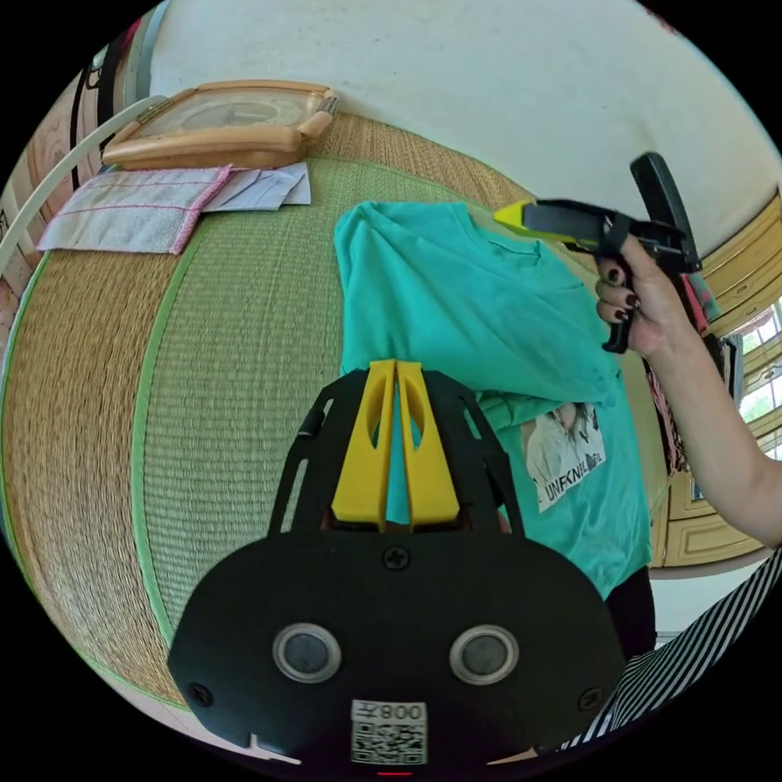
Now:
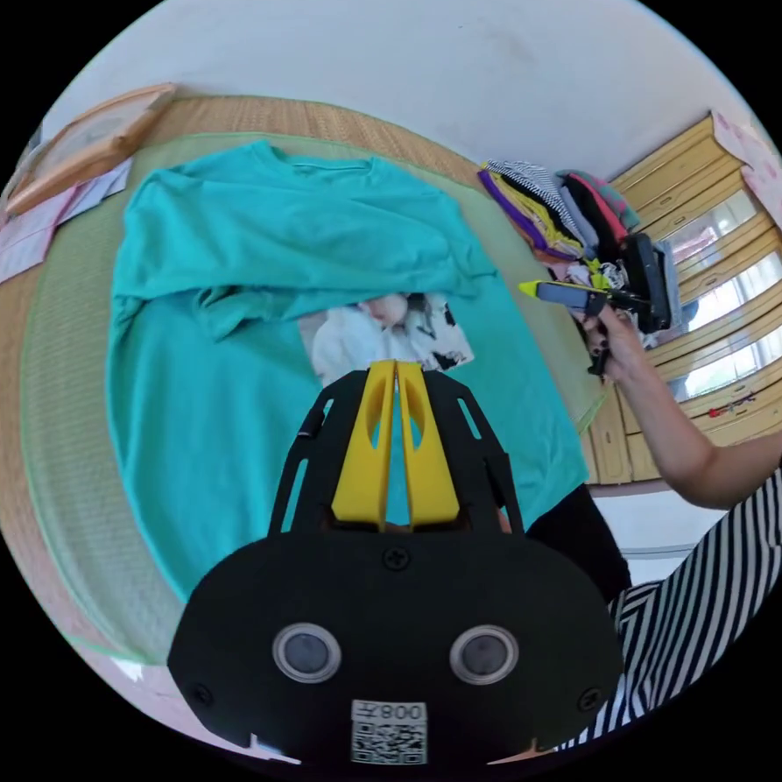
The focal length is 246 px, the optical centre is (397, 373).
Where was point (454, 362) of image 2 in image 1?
[595, 463]
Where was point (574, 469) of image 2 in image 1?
[642, 551]
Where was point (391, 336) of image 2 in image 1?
[568, 441]
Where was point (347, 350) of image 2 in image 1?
[545, 457]
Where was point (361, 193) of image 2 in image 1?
[540, 288]
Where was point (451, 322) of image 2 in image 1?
[596, 426]
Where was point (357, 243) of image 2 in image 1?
[551, 349]
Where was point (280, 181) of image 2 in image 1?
[484, 260]
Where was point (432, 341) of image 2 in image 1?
[586, 445]
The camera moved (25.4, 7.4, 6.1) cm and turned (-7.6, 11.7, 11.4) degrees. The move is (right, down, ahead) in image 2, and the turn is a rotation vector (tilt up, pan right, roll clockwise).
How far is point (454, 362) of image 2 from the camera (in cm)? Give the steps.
Match in image 1: (595, 463)
Lens distortion: too large to triangulate
Depth by eye: about 43.9 cm
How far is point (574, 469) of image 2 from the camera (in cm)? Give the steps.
Match in image 1: (642, 551)
Lens distortion: too large to triangulate
Depth by eye: about 49.3 cm
